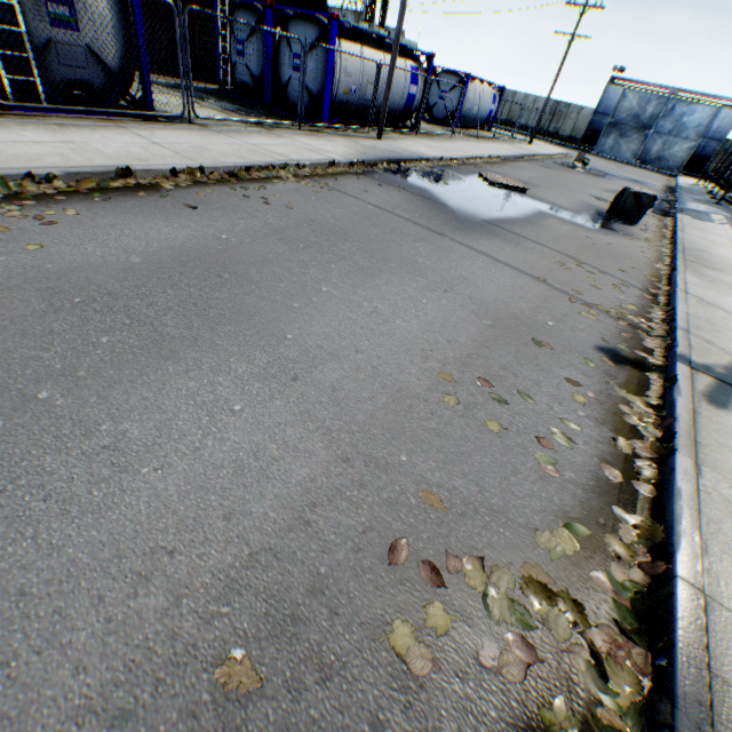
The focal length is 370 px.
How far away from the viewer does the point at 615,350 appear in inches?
174

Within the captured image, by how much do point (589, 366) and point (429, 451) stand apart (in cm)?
249

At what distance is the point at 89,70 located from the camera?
7.41 m

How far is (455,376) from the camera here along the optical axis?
3.38m

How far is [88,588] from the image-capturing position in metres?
1.63

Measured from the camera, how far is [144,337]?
298 centimetres

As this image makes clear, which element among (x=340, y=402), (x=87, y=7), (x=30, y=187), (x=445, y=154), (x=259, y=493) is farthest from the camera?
(x=445, y=154)

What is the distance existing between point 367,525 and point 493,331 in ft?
9.42

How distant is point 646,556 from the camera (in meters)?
2.24

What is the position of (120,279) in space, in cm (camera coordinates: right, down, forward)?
(-239, -84, 357)

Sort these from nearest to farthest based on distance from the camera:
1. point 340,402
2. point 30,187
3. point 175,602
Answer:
point 175,602 → point 340,402 → point 30,187

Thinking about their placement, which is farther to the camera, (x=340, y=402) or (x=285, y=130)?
(x=285, y=130)

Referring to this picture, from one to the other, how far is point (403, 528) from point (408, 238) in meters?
5.10

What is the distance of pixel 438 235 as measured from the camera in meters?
6.62

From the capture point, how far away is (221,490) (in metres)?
2.11

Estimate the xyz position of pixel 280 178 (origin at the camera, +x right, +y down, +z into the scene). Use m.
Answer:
(-1.75, -3.84, 7.52)

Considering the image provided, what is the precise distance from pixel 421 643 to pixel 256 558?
2.90 feet

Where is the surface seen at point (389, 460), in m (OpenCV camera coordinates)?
(0.16, 0.64, 2.50)

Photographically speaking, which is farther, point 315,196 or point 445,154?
point 445,154

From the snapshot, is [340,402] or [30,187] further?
[30,187]

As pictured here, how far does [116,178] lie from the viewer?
217 inches

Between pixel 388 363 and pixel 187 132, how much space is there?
8424mm

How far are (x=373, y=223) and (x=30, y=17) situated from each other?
705 cm
